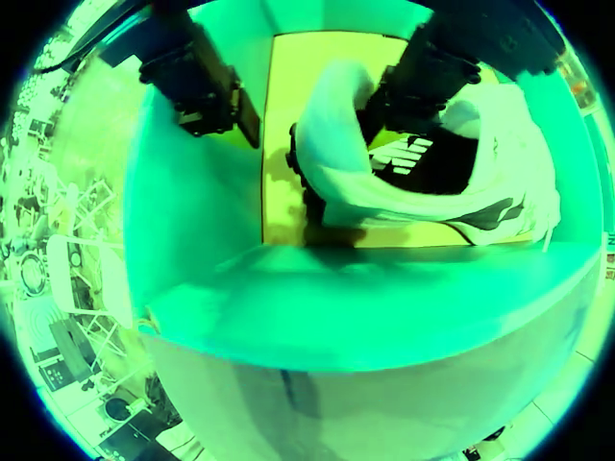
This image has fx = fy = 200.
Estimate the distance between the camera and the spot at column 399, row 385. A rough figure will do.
17cm.

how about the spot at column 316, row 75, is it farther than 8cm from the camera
Yes.

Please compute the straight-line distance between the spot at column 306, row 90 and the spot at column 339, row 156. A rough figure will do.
16cm.

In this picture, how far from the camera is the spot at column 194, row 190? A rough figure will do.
8cm.

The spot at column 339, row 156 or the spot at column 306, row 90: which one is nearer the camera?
The spot at column 339, row 156.

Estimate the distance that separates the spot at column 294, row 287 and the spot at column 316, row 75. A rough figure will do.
21cm.

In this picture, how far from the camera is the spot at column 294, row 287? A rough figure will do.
8cm.

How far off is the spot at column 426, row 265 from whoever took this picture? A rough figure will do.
11cm.

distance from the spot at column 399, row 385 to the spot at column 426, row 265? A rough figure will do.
19cm.

